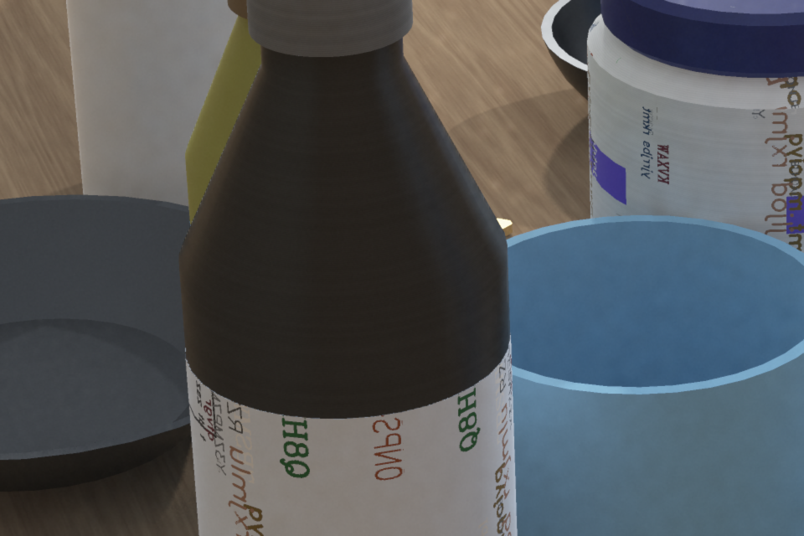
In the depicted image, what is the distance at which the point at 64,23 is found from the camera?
3.737 feet

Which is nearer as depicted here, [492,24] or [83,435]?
[83,435]

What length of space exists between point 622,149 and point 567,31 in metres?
0.265

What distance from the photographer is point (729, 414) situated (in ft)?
2.388

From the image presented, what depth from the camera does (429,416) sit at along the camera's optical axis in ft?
2.175

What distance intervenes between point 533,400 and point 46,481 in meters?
0.177

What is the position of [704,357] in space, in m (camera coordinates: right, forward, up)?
(0.067, 0.804, -0.020)

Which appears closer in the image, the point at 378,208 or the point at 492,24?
the point at 378,208

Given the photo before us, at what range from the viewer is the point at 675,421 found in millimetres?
725

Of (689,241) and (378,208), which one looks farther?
(689,241)

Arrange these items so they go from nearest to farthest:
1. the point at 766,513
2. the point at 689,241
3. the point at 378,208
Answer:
the point at 378,208
the point at 766,513
the point at 689,241

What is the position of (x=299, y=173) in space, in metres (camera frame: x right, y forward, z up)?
(-0.018, 0.651, 0.017)

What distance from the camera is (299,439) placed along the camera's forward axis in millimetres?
662

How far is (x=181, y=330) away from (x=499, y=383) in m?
0.266

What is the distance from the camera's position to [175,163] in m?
0.976

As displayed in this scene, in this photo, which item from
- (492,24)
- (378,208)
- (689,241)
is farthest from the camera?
(492,24)

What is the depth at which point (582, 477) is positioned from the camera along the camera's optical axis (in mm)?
733

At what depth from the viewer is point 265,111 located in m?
0.655

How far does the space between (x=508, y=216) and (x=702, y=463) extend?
0.906ft

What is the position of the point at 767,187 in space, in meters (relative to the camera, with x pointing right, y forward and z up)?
(0.079, 0.786, 0.018)

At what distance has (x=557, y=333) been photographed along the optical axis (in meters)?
0.802

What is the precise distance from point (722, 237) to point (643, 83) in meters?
0.038

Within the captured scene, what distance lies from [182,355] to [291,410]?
0.876ft
